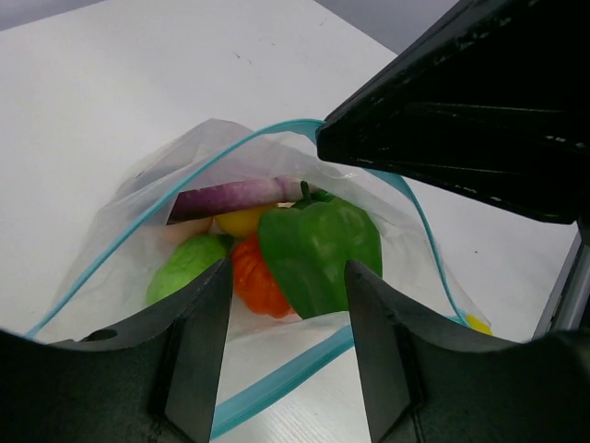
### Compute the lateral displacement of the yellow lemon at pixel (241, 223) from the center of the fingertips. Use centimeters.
left by 4.4 centimeters

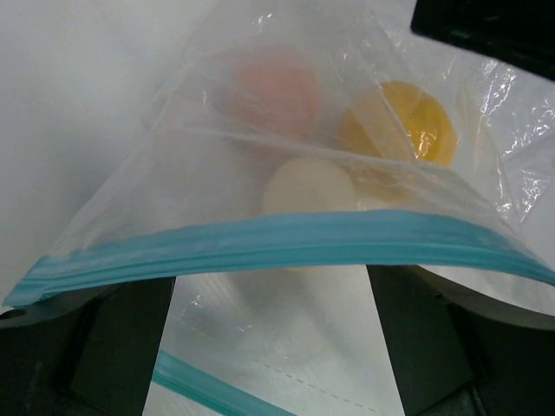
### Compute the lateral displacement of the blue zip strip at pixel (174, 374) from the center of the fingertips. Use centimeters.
left by 5.0 centimeters

